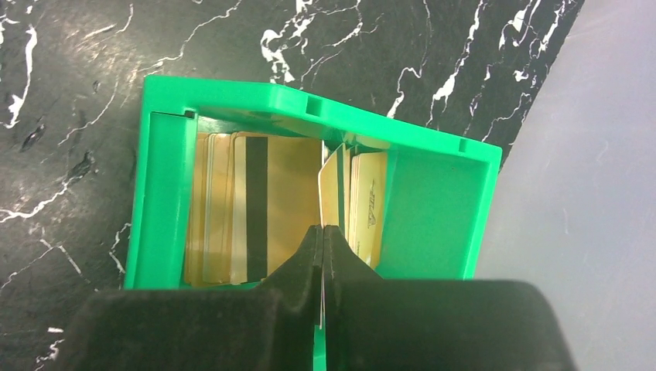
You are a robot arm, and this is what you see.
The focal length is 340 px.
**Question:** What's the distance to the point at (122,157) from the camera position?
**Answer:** 167 mm

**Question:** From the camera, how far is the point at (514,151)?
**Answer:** 334 mm

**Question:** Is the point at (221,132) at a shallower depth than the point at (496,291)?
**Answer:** No

